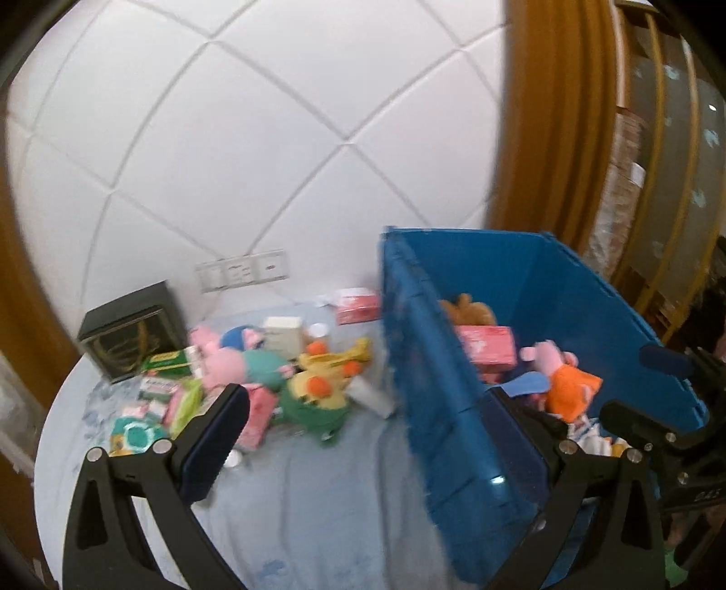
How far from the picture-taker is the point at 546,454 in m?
0.060

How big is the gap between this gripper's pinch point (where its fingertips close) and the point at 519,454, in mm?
80

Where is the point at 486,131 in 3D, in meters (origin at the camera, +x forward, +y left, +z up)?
(0.620, -0.354, 0.498)

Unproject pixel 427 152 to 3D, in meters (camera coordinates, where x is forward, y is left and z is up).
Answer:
(0.630, -0.170, 0.402)

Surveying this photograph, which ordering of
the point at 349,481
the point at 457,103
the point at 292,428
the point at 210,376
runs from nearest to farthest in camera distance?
the point at 349,481 < the point at 210,376 < the point at 292,428 < the point at 457,103

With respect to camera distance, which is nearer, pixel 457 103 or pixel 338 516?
pixel 338 516

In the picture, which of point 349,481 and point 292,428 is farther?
point 292,428

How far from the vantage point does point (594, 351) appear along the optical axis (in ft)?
1.324

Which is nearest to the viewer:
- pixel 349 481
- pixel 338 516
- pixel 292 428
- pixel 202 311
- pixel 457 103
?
pixel 338 516

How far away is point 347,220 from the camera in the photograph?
695 millimetres

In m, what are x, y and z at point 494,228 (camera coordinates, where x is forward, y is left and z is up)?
(0.744, -0.397, 0.235)

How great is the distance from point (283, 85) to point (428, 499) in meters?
0.793

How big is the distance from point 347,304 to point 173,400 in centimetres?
48.4

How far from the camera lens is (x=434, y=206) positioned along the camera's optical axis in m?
0.736

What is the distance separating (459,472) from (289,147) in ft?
2.163

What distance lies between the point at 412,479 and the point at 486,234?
1.643 feet

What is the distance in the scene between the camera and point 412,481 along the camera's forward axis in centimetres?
41.9

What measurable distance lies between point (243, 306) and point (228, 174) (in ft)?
1.217

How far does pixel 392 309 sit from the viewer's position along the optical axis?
0.459 meters

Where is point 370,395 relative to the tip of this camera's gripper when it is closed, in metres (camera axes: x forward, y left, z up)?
(0.372, -0.016, -0.128)

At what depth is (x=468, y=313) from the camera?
1.791 ft

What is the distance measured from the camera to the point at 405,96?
0.524 metres

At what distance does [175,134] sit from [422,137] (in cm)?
59.7

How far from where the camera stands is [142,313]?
19.29 inches

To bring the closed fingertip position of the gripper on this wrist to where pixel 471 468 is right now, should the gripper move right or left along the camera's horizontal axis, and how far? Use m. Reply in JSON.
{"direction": "right", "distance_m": 0.093}

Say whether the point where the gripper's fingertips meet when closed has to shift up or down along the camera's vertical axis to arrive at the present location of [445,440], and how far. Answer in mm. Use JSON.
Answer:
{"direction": "down", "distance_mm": 100}

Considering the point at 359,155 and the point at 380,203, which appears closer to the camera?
the point at 359,155
